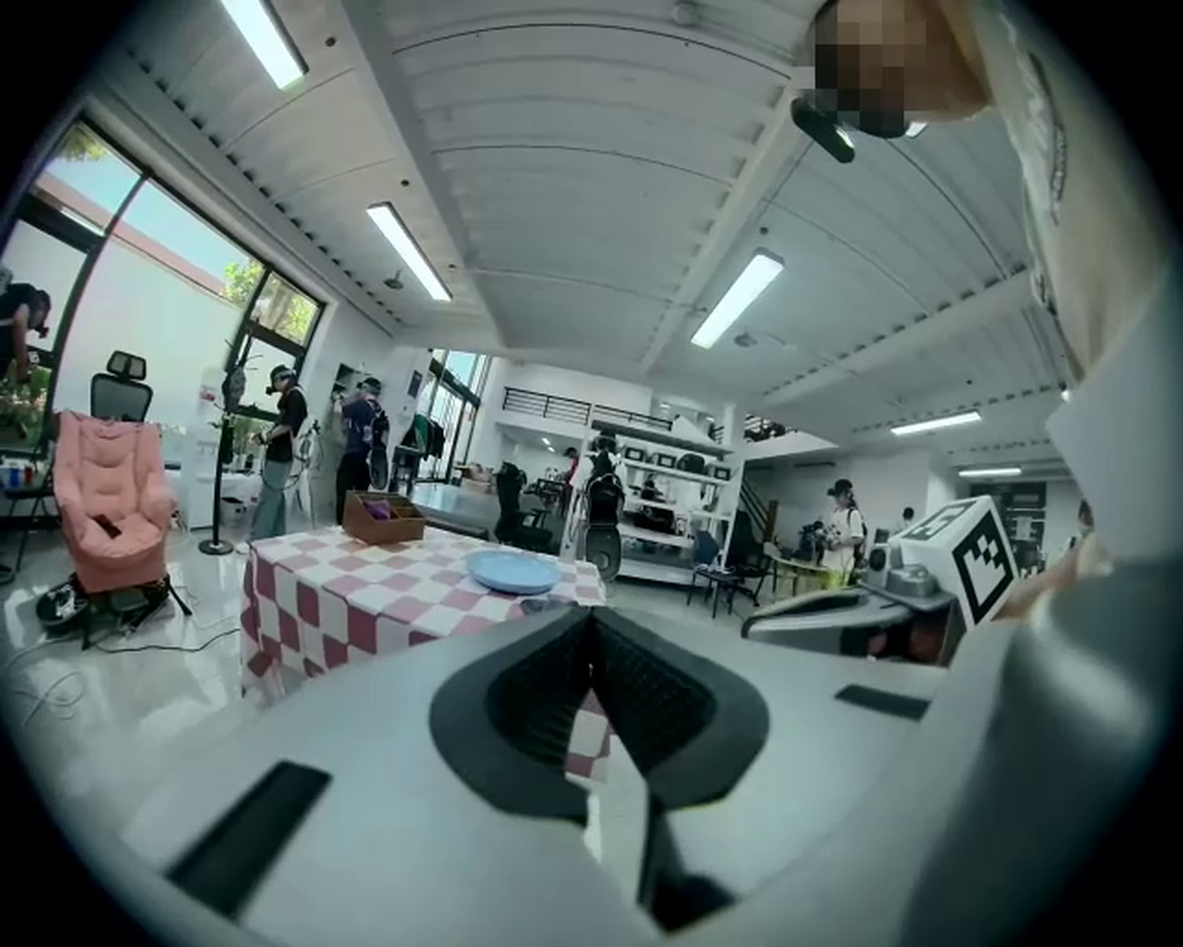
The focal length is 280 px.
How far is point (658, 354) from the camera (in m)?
3.118
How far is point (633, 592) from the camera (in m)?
2.921
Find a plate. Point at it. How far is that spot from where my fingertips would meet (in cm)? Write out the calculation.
Where the fingertips would meet: pixel (609, 600), depth ~ 11.0 cm
Plate: pixel (514, 574), depth ~ 70.5 cm
Forward = object depth - fingertip depth = 70.5 - 11.0 = 59.5 cm
Right of the fingertips ~ -20.7 cm
Down from the fingertips ~ 21.8 cm
Straight-line distance = sqrt(forward**2 + right**2 + down**2) = sqrt(59.5**2 + (-20.7)**2 + 21.8**2) = 66.7 cm
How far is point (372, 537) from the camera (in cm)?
62.3
